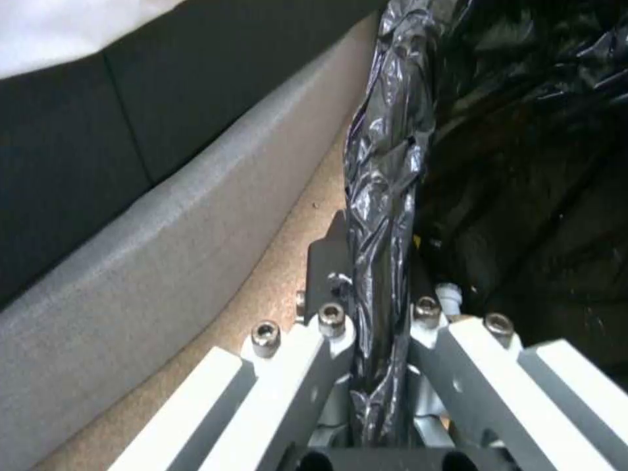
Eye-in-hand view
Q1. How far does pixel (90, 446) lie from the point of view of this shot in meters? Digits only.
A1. 0.371

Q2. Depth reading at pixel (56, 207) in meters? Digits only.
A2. 0.269

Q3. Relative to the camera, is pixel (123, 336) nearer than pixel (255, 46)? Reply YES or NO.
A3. YES

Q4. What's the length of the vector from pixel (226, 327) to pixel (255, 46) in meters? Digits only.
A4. 0.292

